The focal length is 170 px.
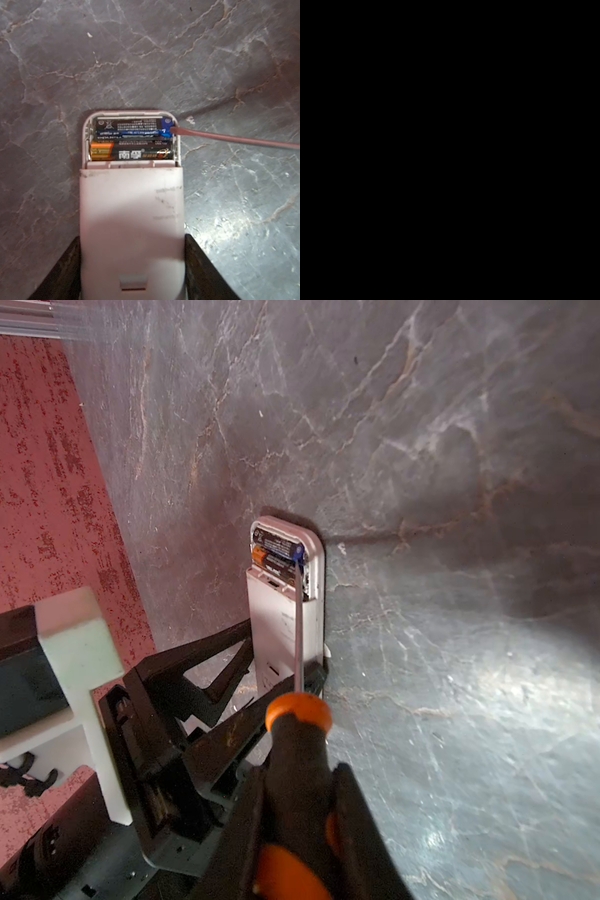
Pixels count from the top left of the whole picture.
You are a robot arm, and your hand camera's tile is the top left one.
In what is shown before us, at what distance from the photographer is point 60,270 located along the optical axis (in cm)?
6.7

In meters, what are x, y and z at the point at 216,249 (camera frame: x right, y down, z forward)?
(0.039, 0.055, 0.105)

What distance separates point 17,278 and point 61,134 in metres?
0.082

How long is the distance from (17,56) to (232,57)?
13.4cm

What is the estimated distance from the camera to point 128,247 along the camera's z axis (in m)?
0.082

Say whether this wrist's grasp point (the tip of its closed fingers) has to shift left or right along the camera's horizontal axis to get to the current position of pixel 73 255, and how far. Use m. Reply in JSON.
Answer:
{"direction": "left", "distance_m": 0.025}

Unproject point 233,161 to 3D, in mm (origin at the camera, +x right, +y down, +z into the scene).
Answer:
(50, 6, 109)

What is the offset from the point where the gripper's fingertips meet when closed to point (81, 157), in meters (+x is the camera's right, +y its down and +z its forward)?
(-0.030, -0.046, 0.003)

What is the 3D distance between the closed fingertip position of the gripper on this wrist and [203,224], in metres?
0.045

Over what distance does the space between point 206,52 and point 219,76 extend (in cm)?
1.6

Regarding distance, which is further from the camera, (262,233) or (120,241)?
(262,233)

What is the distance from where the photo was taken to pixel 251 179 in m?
0.110

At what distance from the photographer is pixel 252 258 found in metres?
0.108

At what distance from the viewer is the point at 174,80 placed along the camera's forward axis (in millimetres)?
107

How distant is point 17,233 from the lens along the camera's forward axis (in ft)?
0.297

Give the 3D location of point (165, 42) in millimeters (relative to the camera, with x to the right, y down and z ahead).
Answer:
(9, -63, 108)

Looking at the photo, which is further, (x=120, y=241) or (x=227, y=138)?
(x=227, y=138)

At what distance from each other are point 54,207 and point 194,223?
0.273 ft

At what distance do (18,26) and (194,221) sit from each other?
0.511ft

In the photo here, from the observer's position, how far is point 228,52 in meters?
0.112

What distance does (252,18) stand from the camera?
0.116 m

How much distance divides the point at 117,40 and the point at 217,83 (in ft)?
0.221

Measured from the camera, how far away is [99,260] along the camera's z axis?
80mm

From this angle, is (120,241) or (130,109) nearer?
(120,241)

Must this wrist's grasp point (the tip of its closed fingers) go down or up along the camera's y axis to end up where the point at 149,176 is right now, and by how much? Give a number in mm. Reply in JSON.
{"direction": "up", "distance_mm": 38}
